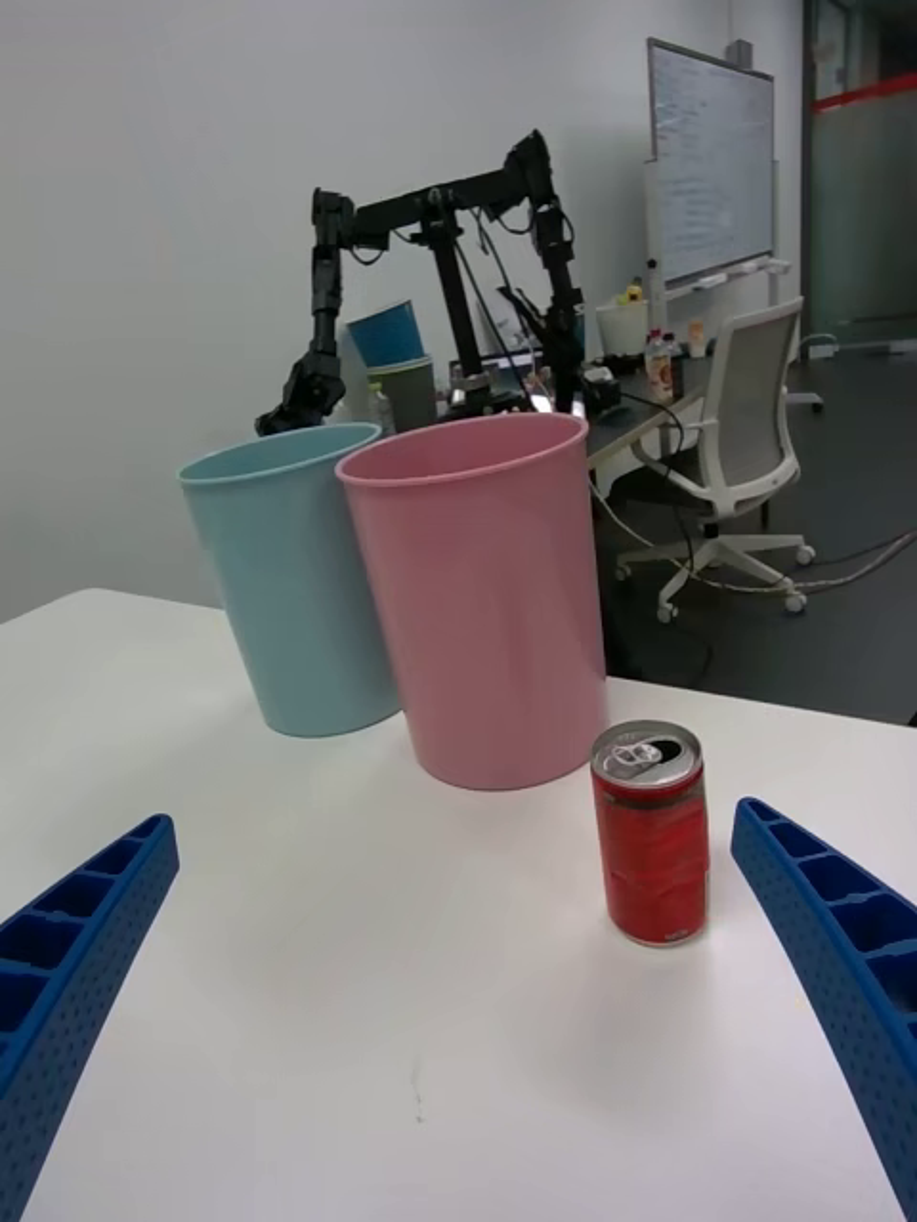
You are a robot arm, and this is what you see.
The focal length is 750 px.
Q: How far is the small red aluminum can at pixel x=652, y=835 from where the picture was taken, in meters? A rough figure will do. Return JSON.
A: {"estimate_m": 0.34}
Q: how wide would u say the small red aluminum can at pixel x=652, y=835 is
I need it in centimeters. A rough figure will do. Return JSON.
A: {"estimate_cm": 5}
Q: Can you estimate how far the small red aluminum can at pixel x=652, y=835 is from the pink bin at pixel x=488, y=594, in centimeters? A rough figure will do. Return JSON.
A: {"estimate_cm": 17}
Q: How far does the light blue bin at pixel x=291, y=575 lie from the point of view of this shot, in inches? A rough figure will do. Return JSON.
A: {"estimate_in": 22}
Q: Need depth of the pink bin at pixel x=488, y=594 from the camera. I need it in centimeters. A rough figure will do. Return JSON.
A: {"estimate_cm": 44}
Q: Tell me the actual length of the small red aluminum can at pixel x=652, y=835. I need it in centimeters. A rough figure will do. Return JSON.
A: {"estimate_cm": 11}
